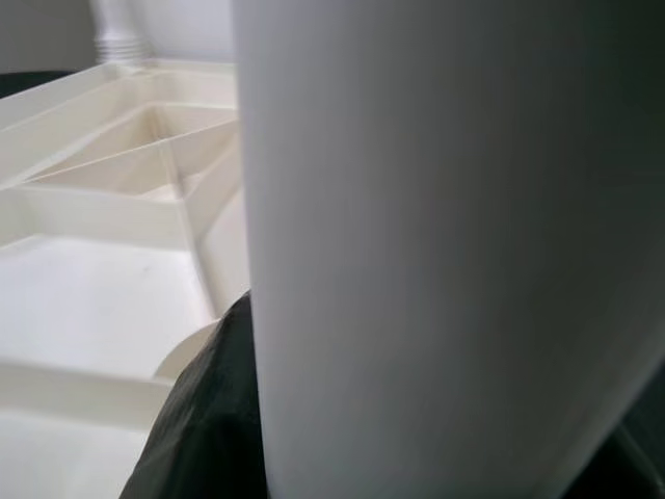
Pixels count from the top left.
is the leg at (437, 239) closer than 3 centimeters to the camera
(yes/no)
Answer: no
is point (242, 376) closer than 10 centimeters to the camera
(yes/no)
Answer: yes
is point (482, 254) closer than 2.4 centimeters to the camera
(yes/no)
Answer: no
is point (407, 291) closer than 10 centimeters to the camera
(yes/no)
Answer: yes
